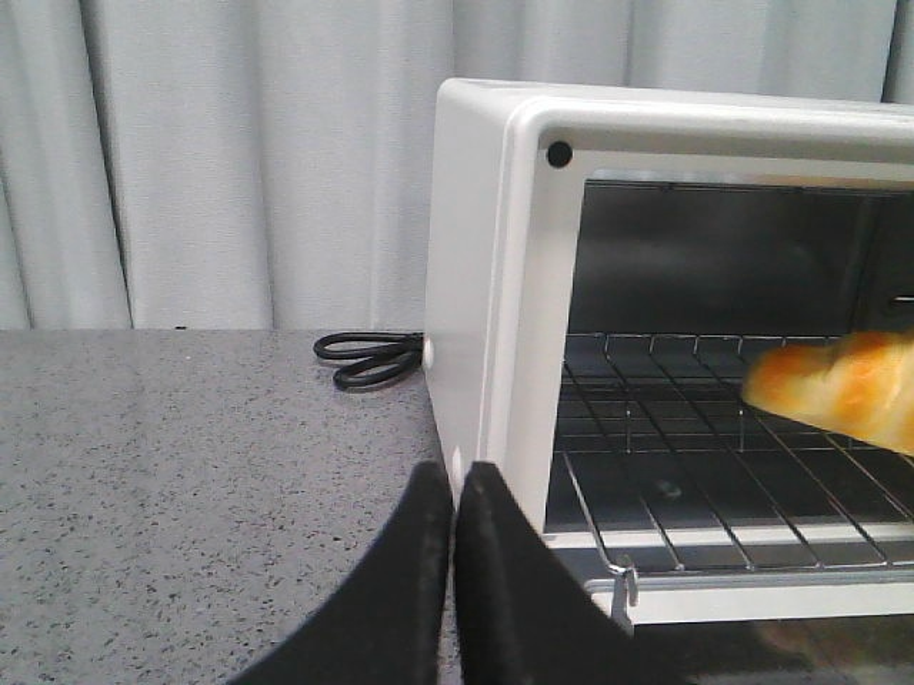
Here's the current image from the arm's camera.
hand lateral shift for the oven - 12.5 centimetres right.
end effector tip to the bread distance - 23.6 centimetres.
end effector to the oven axial - 36.6 centimetres.
